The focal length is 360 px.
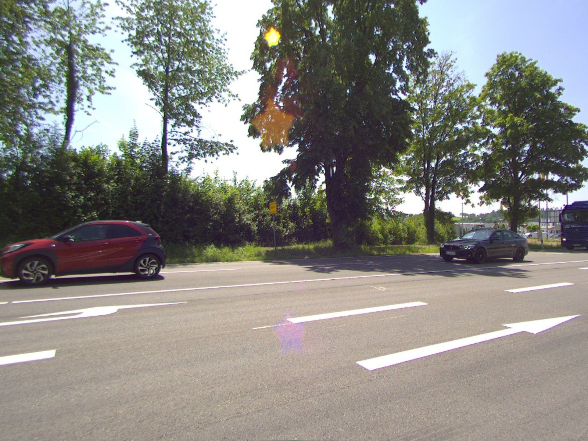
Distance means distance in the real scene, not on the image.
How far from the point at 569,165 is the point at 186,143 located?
34398 mm

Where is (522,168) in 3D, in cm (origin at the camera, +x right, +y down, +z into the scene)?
(2106, -461, 3327)

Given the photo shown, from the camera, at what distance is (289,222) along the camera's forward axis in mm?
26198

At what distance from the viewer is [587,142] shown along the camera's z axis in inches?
1225

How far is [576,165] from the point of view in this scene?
113 feet

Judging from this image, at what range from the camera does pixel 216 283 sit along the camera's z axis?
870 cm

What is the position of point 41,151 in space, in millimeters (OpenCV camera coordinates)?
(-12848, -3388, 18511)

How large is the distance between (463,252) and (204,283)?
1260 cm

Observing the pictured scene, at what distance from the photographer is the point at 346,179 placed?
22.6 m

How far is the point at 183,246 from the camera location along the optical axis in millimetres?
10069

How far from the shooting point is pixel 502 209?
42.5 metres

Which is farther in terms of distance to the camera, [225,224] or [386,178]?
[386,178]

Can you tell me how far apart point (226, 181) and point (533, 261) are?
18.3 m

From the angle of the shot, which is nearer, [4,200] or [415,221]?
[4,200]

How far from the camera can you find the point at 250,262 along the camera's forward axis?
1431 cm

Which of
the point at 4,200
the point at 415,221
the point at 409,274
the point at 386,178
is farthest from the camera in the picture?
the point at 415,221

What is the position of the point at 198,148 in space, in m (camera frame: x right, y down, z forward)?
(-5.21, -3.74, 19.73)

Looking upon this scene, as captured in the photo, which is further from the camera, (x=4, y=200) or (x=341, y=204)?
(x=341, y=204)

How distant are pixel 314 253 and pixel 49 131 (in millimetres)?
14815

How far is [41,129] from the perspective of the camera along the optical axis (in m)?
15.6

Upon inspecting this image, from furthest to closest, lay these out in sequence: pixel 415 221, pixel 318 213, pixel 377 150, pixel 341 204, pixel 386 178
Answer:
1. pixel 415 221
2. pixel 386 178
3. pixel 318 213
4. pixel 341 204
5. pixel 377 150

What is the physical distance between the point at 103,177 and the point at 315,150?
452 inches

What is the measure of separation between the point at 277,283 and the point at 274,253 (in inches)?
383
